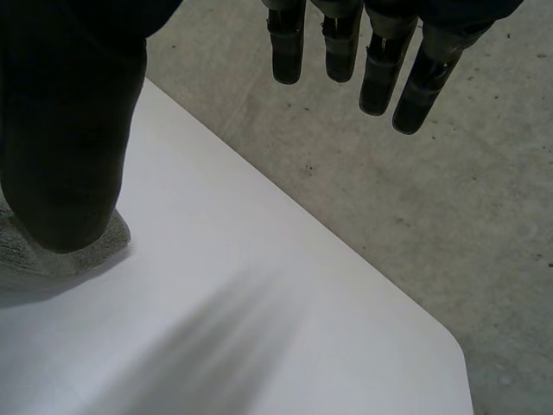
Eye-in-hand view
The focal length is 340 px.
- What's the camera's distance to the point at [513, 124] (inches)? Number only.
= 21.5
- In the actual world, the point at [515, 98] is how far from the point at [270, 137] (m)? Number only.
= 0.436
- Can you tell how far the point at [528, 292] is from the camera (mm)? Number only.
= 589
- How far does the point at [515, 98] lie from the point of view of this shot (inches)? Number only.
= 21.2
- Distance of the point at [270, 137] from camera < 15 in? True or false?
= False.
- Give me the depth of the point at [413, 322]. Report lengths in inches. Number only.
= 23.8
